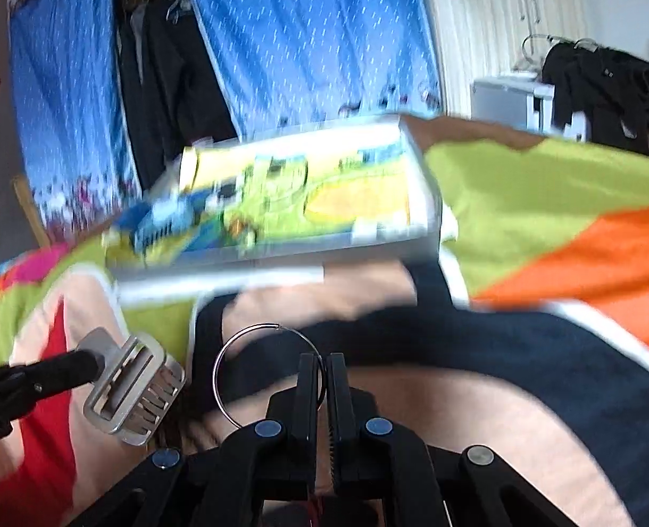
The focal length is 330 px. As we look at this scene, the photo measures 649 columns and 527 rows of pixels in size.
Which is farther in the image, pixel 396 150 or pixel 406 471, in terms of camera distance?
pixel 396 150

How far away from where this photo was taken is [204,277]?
0.29 metres

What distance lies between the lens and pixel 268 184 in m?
0.40

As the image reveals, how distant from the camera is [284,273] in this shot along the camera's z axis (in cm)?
29.3

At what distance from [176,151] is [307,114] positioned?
473 mm

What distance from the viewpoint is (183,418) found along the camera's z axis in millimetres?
237

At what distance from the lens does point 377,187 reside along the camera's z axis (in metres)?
0.35

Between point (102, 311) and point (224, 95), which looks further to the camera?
point (224, 95)

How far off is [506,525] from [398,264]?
0.25 metres

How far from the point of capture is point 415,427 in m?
0.18

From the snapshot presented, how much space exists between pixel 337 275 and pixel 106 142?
3.574ft

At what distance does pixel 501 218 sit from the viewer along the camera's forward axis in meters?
0.27

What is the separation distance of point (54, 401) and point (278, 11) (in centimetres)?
106.4

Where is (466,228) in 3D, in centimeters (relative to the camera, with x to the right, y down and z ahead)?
(13.0, -3.3, 27.9)

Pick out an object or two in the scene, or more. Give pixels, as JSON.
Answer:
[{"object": "thin silver hoop ring", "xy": [240, 362]}]

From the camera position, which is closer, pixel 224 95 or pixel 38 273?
pixel 38 273

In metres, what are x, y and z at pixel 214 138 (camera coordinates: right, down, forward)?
(-0.392, -0.453, 1.071)

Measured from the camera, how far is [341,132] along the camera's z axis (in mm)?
431
